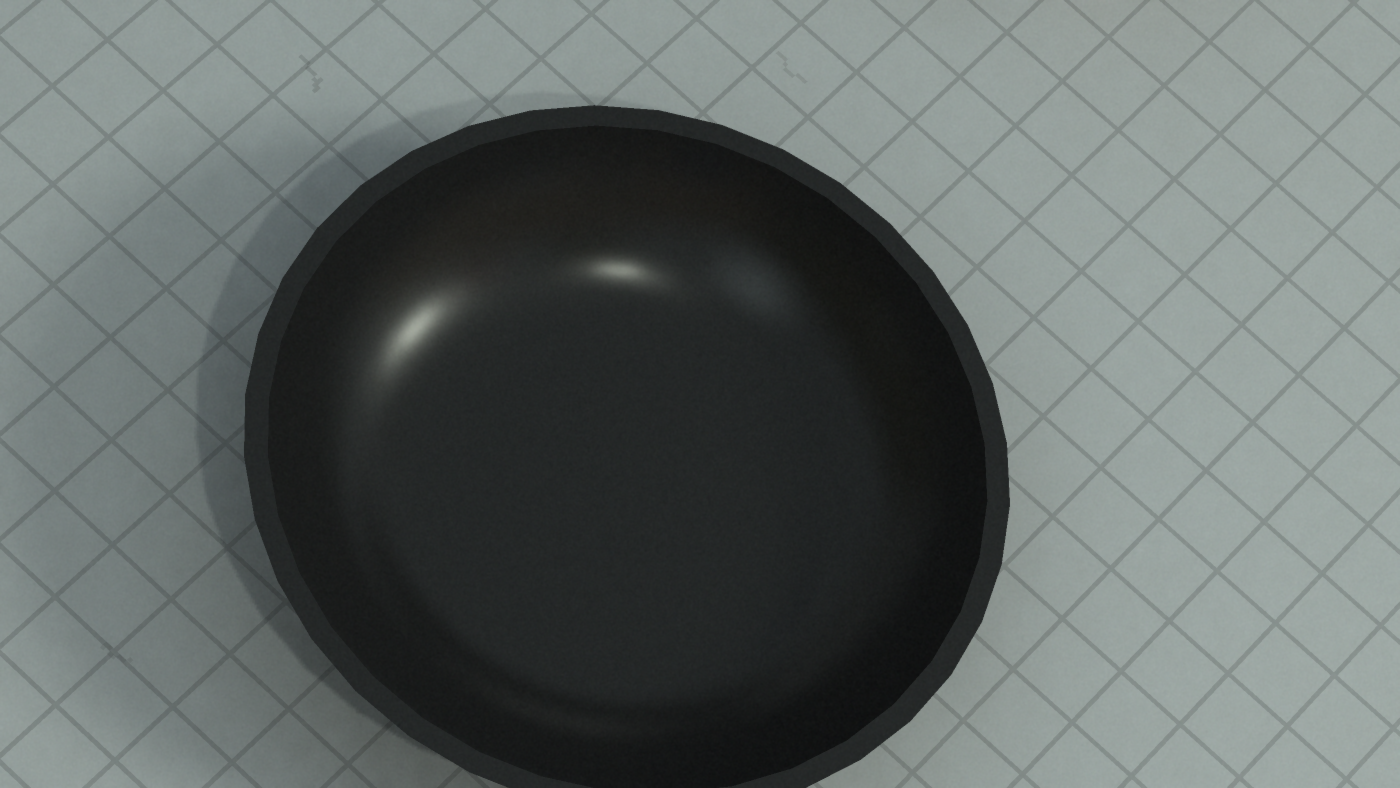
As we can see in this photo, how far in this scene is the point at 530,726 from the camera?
642 millimetres

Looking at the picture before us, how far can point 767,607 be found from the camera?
0.66m

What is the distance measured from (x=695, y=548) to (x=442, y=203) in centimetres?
5.6

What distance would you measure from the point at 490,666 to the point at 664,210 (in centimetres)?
6.7

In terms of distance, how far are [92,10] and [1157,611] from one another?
163 millimetres

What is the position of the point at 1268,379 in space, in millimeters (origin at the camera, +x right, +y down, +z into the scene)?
(77, -2, 693)

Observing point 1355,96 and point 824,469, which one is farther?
point 1355,96

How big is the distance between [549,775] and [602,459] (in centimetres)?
5.2

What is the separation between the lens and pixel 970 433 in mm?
658

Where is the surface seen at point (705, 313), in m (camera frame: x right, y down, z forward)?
(0.001, -0.011, 0.674)

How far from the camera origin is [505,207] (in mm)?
666

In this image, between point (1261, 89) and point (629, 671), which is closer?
point (629, 671)

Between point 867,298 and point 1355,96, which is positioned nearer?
point 867,298

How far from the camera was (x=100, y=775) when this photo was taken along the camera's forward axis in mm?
636

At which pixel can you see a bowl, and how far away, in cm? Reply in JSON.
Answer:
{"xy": [626, 456], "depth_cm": 66.4}

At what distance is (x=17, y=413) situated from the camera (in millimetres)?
655

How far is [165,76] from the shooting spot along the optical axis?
0.68 metres

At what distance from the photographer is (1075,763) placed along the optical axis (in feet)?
2.17
